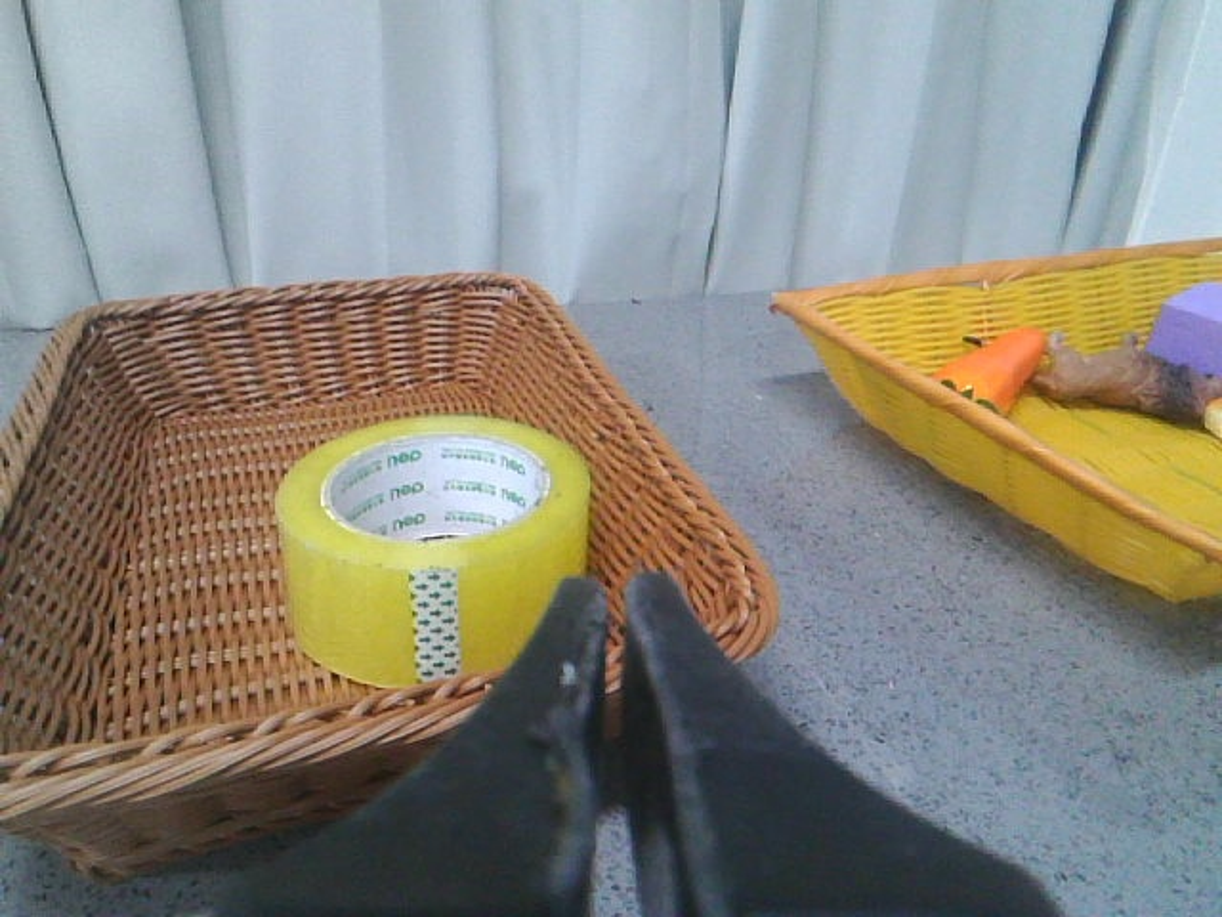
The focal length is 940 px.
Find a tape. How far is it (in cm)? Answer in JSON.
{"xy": [375, 568], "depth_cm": 29.3}
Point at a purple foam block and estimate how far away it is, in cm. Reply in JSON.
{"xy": [1186, 335], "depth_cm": 54.6}
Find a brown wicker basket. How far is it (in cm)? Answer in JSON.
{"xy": [222, 759], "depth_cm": 22.1}
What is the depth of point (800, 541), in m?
0.43
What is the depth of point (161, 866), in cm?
26.6
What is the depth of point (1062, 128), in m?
0.78
